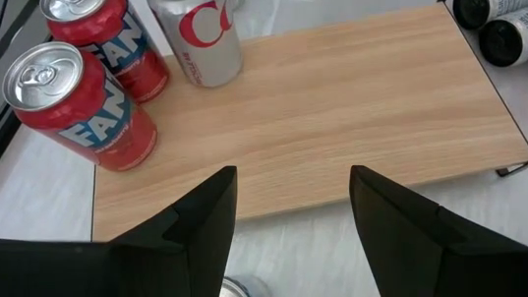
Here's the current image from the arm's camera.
Is the fingertip distance to the board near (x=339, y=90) shorter than 180mm?
(a) No
(b) Yes
-> a
how do i move the hand so it points straight at the silver can, left/right and up/down
(a) 64mm to the left / 44mm down
(b) 64mm to the left / 44mm up
(c) 64mm to the right / 44mm up
(d) 64mm to the right / 44mm down
-> b
Teleop check — nudging the hand 80mm forward, would it still be short of the silver can?
(a) No
(b) Yes
-> b
